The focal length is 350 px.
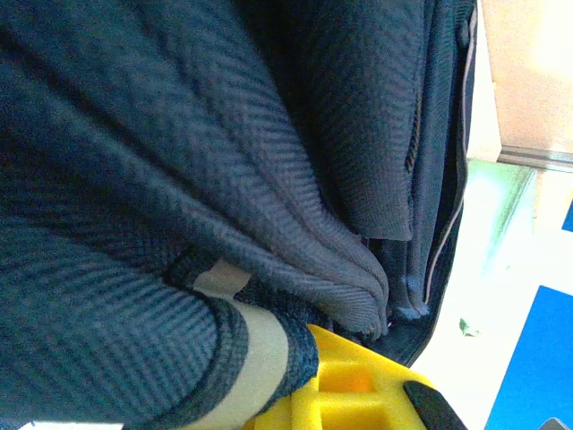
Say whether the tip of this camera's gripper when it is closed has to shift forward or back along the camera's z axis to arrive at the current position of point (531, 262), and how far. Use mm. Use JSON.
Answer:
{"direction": "forward", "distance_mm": 557}

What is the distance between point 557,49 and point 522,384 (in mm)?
526

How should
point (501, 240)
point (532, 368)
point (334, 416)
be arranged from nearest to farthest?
point (334, 416), point (501, 240), point (532, 368)

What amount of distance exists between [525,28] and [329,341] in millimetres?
566

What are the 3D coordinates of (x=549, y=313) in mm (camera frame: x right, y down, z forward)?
(457, 176, 608)

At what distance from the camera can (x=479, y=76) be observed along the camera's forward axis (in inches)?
19.04

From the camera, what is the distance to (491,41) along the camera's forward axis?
505 millimetres

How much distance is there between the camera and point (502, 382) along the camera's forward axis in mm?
603

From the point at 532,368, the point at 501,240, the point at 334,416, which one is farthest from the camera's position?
the point at 532,368

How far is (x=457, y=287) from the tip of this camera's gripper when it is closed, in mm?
433

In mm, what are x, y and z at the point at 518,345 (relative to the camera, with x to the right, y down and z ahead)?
(407, 233, 612)

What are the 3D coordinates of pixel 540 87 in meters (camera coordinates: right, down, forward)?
(0.395, -0.196, 0.545)

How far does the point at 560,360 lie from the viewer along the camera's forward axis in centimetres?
57.8

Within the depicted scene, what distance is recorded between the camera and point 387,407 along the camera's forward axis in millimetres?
58

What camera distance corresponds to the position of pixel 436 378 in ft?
2.144

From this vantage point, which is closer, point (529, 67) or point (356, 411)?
point (356, 411)

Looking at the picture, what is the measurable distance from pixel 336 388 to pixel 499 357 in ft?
2.280

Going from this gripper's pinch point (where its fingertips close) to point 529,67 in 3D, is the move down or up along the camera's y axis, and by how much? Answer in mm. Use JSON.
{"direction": "up", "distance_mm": 252}

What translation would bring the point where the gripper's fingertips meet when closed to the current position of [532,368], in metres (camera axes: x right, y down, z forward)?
(0.414, 0.229, 0.498)

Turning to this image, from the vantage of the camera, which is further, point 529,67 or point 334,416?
point 529,67

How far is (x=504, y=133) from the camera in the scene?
2.261 ft

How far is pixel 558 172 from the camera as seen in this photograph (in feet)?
2.232

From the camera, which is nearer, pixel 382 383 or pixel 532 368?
pixel 382 383

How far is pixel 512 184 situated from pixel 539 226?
26.5cm

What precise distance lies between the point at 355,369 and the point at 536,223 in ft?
2.488

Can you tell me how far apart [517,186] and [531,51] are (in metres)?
0.197

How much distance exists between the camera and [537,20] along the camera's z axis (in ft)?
1.475
